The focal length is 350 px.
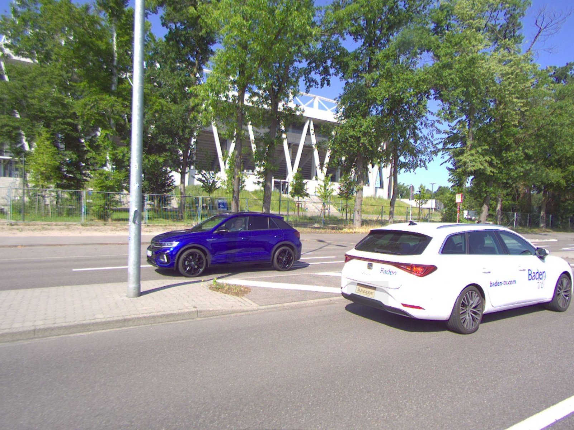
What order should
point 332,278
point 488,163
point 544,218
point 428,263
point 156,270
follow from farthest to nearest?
point 544,218 → point 488,163 → point 156,270 → point 428,263 → point 332,278

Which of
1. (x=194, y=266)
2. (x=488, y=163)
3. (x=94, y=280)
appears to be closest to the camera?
(x=94, y=280)

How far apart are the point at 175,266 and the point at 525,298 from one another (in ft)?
25.6

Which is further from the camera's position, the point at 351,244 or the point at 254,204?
the point at 254,204

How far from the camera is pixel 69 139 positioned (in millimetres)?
31412

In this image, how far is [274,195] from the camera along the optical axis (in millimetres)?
68424

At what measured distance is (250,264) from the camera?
10.2 m

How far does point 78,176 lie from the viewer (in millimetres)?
28636

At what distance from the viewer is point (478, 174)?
124ft

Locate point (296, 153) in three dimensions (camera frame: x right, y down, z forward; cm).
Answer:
(203, -1311, 7886)

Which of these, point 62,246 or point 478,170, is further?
point 478,170

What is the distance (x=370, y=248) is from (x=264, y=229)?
5.37 metres

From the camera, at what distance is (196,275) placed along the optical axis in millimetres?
8307

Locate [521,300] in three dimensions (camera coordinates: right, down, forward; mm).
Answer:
(3628, 1276, 5632)

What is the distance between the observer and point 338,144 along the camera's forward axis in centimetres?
2674

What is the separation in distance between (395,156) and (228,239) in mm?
24180

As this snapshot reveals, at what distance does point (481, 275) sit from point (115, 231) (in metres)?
16.8

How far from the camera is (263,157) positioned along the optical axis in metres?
23.4

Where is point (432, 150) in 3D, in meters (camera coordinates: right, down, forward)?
(11.80, -5.08, 29.41)

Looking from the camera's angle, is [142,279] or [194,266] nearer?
[142,279]

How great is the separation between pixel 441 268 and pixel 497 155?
35.5m

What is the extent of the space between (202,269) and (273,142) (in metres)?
15.5

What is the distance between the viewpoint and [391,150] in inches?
1268
